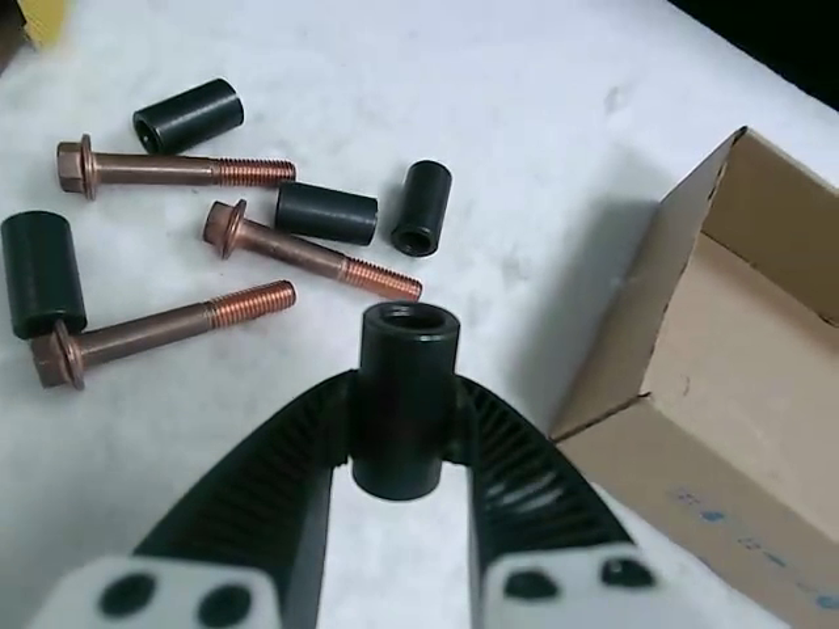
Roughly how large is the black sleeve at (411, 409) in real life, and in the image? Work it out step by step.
Real size: about 4.2 cm
Edges: (409, 500), (414, 302)
Apparent size = sqrt((414 - 409)^2 + (500 - 302)^2) = 198 px
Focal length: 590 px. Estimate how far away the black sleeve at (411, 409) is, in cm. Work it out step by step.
Depth = focal length * real size / apparent size = 590 * 4.2 / 198 = 12.5 cm
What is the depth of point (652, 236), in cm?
24.9
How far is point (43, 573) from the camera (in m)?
0.14
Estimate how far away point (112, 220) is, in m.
0.19
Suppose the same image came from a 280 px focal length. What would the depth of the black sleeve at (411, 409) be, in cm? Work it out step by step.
Depth = focal length * real size / apparent size = 280 * 4.2 / 198 = 5.9 cm
